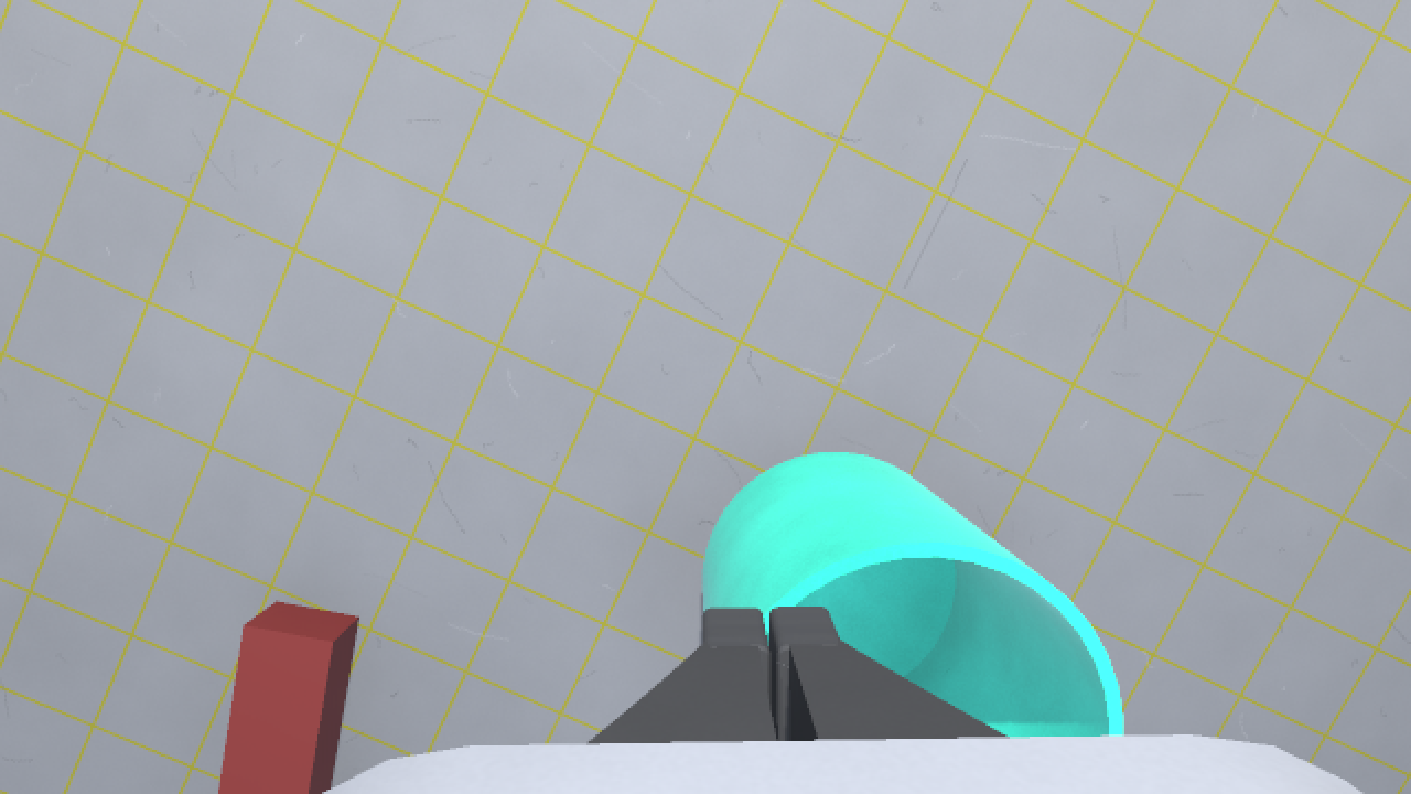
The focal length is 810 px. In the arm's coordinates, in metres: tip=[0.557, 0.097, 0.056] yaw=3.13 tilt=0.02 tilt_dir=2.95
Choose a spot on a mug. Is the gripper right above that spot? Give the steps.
Mug: pixel (913, 603)
Where the gripper would land: (729, 497)
Error right in the image ~ 0.059 m
Error up in the image ~ -0.035 m
Image right, in the arm's axes = (cos(yaw), sin(yaw)) = (cos(3.13), sin(3.13)) = (-1.000, 0.012)
Image up, in the arm's axes = (-sin(yaw), cos(yaw)) = (-0.012, -1.000)
Move = error right * image right + error up * image up = 0.059 * (-1.000, 0.012) + (-0.035) * (-0.012, -1.000) = (-0.059, 0.036) m
New position = tip + move = (0.557, 0.097) + (-0.059, 0.036) = (0.498, 0.133) m
Distance to move = sqrt((-0.059)**2 + 0.036**2) = 0.069 m
Lined up (within 0.02 m)? 0.069 >= 0.02, so no
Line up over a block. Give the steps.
Block: pixel (287, 702)
Where the gripper would land: (729, 497)
Error right in the image ~ -0.135 m
Error up in the image ~ -0.055 m
Image right, in the arm's axes = (cos(yaw), sin(yaw)) = (cos(3.13), sin(3.13)) = (-1.000, 0.012)
Image up, in the arm's axes = (-sin(yaw), cos(yaw)) = (-0.012, -1.000)
Move = error right * image right + error up * image up = -0.135 * (-1.000, 0.012) + (-0.055) * (-0.012, -1.000) = (0.136, 0.053) m
New position = tip + move = (0.557, 0.097) + (0.136, 0.053) = (0.693, 0.150) m
Distance to move = sqrt(0.136**2 + 0.053**2) = 0.146 m
Lined up before moving (within 0.02 m)? 0.146 >= 0.02, so no
